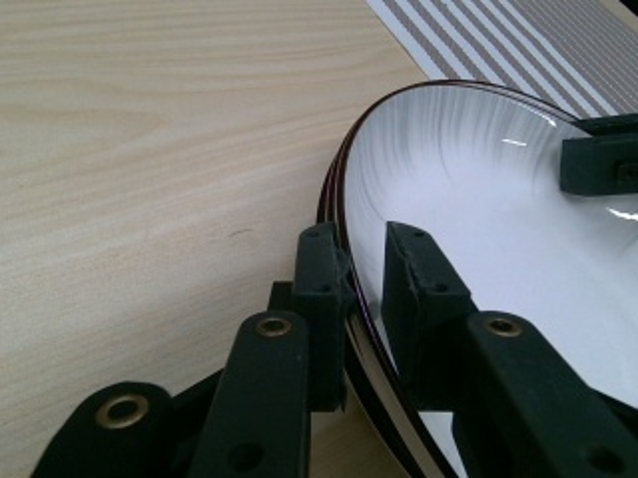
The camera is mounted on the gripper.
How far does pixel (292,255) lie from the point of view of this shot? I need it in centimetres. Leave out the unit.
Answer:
16.1
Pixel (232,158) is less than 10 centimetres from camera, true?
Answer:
No
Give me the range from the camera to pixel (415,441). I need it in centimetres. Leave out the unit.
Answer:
7.6
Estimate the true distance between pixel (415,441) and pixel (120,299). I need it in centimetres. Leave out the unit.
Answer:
10.0
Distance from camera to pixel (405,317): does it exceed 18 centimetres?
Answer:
No
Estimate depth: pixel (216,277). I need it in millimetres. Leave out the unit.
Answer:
148
